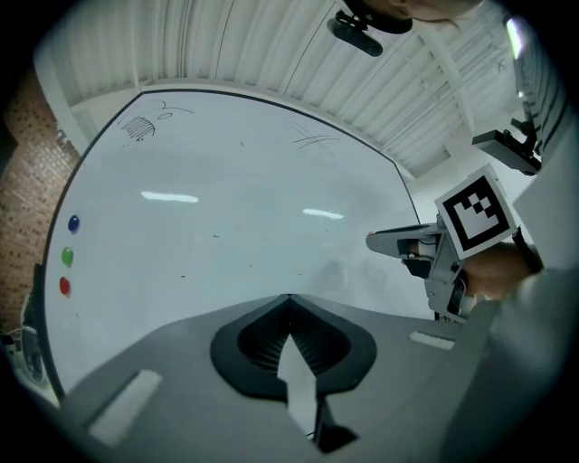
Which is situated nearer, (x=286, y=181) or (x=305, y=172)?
(x=286, y=181)

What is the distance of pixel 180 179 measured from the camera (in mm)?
189

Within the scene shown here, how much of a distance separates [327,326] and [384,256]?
348 millimetres

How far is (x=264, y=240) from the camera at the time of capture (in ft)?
0.702

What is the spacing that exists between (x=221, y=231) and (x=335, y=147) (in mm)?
431

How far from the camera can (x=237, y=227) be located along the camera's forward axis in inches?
8.04

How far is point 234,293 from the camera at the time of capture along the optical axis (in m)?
0.172

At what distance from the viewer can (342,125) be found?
5.152ft

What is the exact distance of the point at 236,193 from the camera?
8.74 inches

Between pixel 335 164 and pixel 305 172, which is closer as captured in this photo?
pixel 305 172

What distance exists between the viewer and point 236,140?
0.261 metres

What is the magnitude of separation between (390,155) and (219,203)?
319.5 centimetres

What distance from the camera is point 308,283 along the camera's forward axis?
217mm

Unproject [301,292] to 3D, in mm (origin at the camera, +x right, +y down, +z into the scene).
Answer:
(19, 102, 208)

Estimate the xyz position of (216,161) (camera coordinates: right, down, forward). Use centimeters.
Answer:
(-14.0, -13.0, 22.7)

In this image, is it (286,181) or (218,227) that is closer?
(218,227)

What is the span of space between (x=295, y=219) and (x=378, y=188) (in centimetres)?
38.0

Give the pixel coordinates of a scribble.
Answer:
[138,128]
